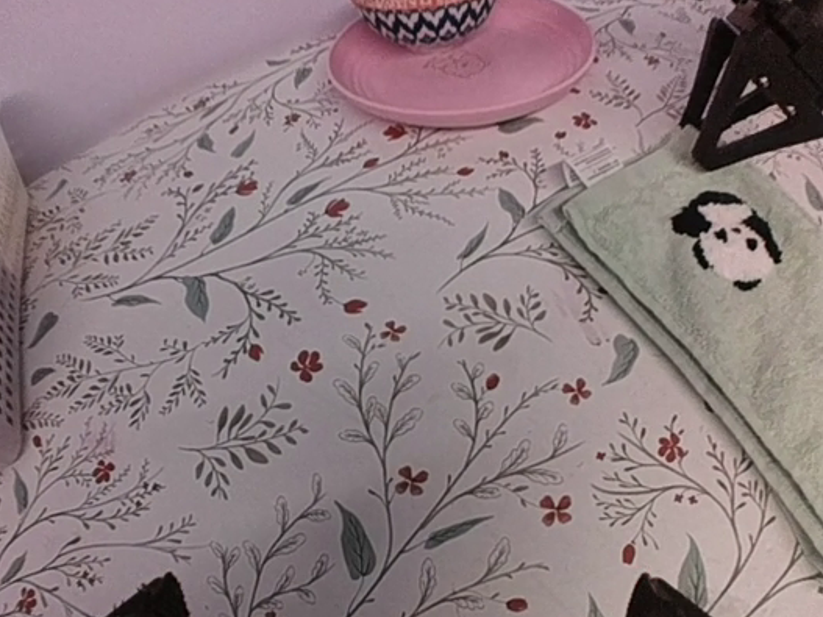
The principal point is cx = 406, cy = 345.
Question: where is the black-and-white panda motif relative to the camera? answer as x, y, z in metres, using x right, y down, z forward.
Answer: (0.165, -0.049, 0.230)

